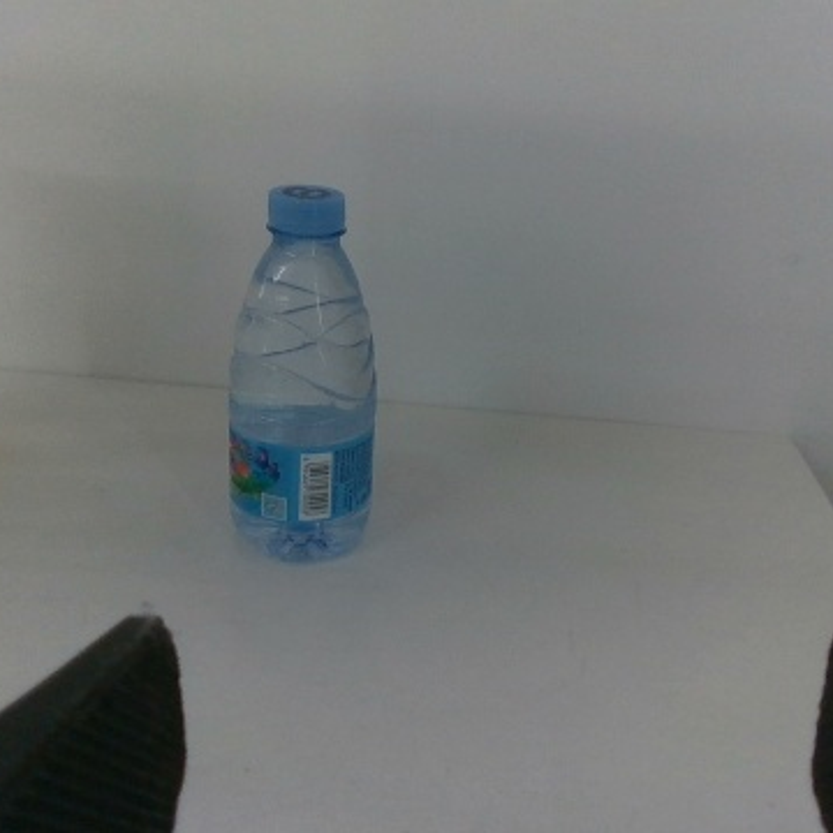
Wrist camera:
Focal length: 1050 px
gripper has to go left to reach the cap at (304, 207)? Reply YES or NO.
YES
From the fingertips, how far forward (along the gripper axis) is the bottle at (304, 345)? (Unit: cm) No need to be exact. Spell it out.
Thirty-two centimetres
Along the approach direction, how far must the gripper still advance to reach the cap at (304, 207)? (Unit: cm) No need to be exact. Spell it out.
Thirty-three centimetres
Could you work out how far sideways the hand must move to line up with the bottle at (304, 345)? (Unit: cm) No need to be exact. Spell it out.
Left seven centimetres
